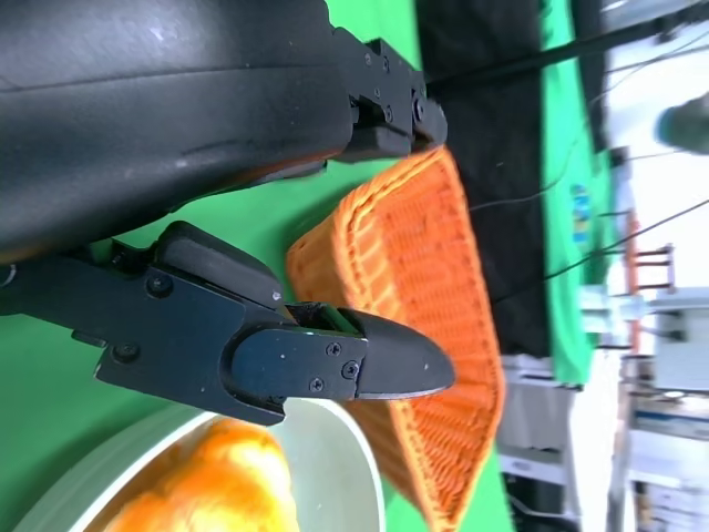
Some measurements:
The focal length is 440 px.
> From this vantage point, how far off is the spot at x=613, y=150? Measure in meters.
1.477 meters.
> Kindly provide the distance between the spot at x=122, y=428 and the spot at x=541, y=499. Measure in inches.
53.8 inches.
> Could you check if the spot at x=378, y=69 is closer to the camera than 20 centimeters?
Yes.
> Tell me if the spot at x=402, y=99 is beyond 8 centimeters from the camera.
Yes.
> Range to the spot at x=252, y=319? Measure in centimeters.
8.3 centimeters.
